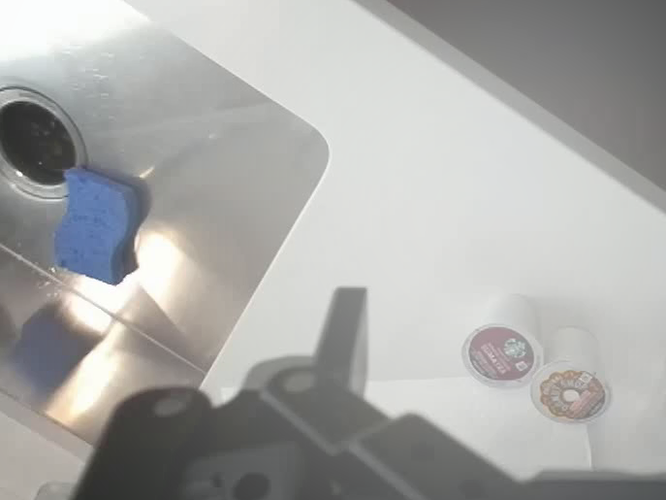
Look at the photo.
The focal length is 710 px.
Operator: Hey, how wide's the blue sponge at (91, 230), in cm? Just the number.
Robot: 7.8
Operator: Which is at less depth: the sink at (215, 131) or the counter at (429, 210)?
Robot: counter
